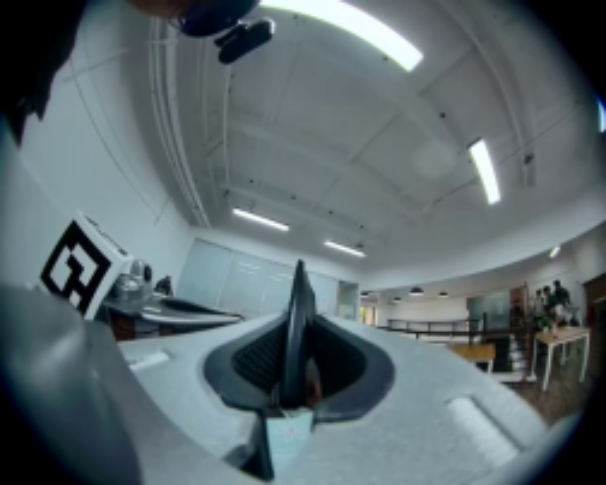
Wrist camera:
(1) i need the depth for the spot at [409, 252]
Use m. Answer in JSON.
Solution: {"estimate_m": 3.44}
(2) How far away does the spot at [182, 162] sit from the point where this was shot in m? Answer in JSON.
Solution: {"estimate_m": 1.42}
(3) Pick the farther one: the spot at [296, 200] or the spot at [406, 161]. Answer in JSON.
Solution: {"estimate": "spot at [296, 200]"}
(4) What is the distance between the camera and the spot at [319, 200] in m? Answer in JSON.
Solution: {"estimate_m": 3.31}
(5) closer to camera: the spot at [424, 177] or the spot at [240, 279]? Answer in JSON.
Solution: {"estimate": "spot at [424, 177]"}
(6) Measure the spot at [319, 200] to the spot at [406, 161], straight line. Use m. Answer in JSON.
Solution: {"estimate_m": 1.99}
